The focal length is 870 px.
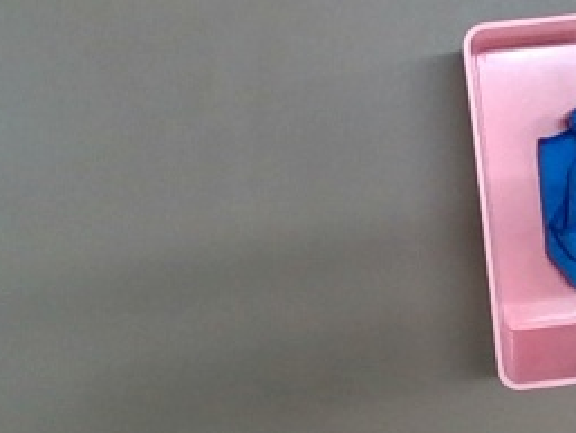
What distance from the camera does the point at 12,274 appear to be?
2.357 ft

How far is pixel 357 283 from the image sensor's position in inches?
26.34

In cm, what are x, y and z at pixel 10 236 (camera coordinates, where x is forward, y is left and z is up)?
(71.4, 20.7, -1.3)

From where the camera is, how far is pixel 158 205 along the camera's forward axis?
2.258 feet

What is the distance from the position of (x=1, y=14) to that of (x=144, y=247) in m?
0.204

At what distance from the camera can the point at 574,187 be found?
1.992ft

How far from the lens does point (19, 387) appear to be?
0.732m

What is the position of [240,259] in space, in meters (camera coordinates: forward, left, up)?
(0.683, 0.033, -0.031)

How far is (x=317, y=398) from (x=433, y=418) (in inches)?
3.59

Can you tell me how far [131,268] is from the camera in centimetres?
70.0

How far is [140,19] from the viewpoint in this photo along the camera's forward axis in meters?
0.668

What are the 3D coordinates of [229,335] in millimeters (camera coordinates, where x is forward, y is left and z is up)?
(694, 41, -90)

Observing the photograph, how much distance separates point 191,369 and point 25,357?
0.129 m

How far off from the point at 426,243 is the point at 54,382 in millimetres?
308

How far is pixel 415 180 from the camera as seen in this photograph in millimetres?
648

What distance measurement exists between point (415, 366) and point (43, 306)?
0.289 metres

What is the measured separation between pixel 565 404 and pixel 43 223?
423mm

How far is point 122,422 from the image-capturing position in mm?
721
